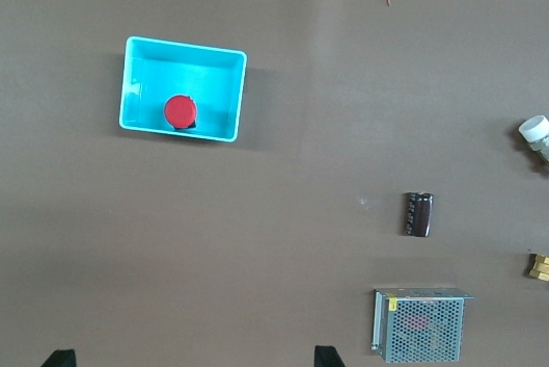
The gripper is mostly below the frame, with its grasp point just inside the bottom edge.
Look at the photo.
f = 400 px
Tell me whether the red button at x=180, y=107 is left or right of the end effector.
Left

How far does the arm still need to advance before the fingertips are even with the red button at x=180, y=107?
327 millimetres

